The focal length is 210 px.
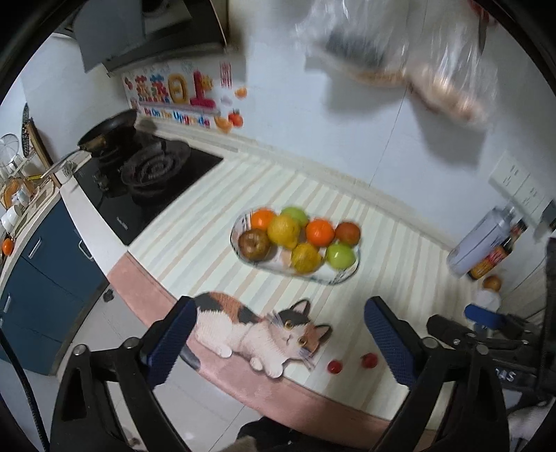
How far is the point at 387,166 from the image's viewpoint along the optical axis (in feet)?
1.480

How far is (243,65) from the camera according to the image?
425 mm

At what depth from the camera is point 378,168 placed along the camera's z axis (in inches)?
18.54

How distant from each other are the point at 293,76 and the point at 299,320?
532mm

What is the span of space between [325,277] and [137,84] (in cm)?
111.8

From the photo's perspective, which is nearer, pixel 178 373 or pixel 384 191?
pixel 384 191

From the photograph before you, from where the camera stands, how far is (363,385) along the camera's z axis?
0.300m

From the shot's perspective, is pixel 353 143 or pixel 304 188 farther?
pixel 304 188

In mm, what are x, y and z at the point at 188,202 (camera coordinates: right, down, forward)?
(-241, -88, 526)

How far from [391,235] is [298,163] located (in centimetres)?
32.5

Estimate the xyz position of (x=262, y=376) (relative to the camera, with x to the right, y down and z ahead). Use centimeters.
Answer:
(-3.0, 24.3, 31.2)

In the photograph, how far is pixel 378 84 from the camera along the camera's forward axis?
0.291 m

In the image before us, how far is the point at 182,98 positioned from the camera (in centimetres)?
60.8

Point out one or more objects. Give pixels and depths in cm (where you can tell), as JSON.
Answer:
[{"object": "clear glass oval bowl", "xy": [342, 276]}, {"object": "striped mat", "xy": [382, 255], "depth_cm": 46.3}, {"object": "small brownish round fruit", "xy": [491, 282]}]

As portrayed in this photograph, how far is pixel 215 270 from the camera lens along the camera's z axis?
42.4 cm

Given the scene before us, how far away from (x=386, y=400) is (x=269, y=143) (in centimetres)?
71.1

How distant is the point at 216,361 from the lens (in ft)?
1.054

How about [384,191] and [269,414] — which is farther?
[384,191]
